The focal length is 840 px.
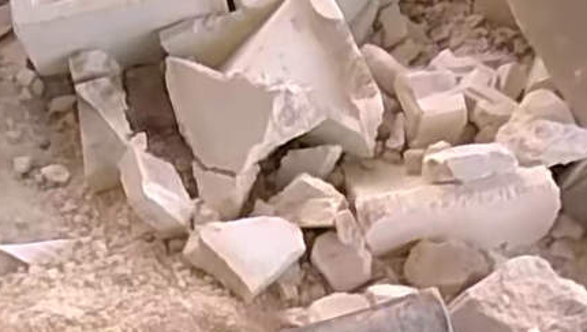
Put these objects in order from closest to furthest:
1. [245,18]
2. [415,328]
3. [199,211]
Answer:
[415,328] → [199,211] → [245,18]

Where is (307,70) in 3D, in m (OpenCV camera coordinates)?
(0.013, -0.085, 0.746)

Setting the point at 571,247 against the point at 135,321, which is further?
the point at 571,247

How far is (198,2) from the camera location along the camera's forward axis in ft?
2.54

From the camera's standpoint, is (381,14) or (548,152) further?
(381,14)

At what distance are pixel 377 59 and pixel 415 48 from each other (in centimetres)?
10.6

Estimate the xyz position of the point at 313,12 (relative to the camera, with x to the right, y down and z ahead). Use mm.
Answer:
(18, -139, 763)

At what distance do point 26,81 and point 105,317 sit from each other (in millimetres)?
295

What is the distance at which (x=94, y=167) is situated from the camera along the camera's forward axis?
0.76 meters

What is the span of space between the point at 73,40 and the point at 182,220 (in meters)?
0.22

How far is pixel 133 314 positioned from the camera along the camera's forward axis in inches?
25.54

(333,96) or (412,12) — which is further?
(412,12)

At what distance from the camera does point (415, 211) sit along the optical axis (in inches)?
26.85

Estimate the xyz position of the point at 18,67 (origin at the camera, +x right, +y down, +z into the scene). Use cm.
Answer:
(-27.6, -9.8, 83.9)

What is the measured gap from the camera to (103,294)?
2.185ft

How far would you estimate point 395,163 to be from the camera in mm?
774

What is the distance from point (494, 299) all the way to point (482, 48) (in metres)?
0.36

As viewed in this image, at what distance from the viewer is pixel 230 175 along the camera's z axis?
0.74m

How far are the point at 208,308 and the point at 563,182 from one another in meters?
0.33

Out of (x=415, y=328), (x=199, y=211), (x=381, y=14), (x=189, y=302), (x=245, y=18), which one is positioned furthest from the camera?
(x=381, y=14)

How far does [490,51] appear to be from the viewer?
2.944ft

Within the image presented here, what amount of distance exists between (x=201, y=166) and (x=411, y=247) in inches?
7.89

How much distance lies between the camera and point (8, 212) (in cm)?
74.3
